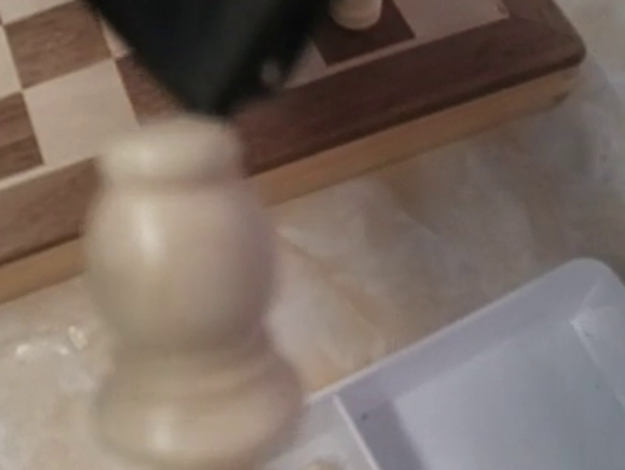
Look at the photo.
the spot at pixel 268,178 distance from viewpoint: 0.262 m
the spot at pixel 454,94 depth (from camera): 0.269 m
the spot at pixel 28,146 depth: 0.258 m
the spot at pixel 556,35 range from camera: 0.280 m
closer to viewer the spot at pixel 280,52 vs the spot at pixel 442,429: the spot at pixel 280,52
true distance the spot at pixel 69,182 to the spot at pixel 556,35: 0.161 m
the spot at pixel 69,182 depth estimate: 0.253 m
